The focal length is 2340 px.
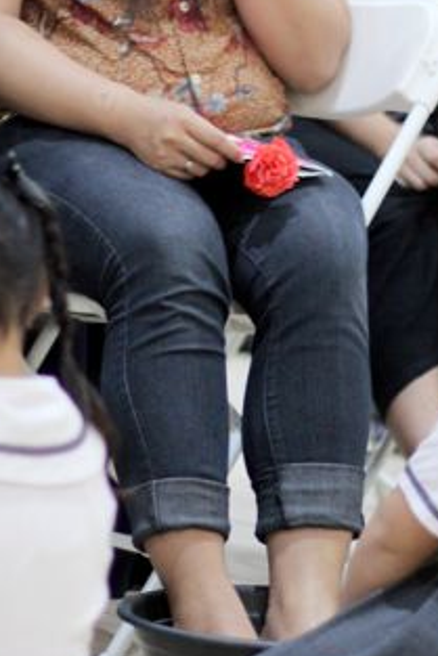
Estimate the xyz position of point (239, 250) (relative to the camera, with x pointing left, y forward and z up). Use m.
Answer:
(-0.02, 2.37, 0.08)

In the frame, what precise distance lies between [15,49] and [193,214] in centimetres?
27

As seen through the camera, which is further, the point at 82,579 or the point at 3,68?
the point at 3,68

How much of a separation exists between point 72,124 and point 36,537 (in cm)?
75

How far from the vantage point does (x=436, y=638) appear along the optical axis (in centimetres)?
205

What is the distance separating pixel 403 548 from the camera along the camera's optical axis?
2.09 metres

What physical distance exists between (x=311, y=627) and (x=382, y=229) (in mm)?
826

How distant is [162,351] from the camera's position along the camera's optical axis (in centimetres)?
222

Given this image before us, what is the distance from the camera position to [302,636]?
6.85 ft

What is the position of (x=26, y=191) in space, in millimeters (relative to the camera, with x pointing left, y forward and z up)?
(150, 1814, 106)

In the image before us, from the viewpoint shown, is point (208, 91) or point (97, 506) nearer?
point (97, 506)

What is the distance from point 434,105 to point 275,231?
1.91 feet

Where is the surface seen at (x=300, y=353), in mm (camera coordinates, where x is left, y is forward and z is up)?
(-80, 2286, -24)

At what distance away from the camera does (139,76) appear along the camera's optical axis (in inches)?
96.9

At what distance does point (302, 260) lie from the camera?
2.31 meters

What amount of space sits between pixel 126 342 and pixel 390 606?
1.21 ft

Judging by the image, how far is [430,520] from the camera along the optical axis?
2.05m

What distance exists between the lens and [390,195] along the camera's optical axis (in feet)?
9.61

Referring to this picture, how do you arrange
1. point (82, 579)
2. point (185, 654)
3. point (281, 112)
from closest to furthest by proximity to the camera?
point (82, 579) → point (185, 654) → point (281, 112)

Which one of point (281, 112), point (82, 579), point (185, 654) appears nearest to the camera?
point (82, 579)

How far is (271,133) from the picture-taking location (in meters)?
2.53

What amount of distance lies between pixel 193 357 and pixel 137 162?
9.6 inches

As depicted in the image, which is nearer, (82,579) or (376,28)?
(82,579)
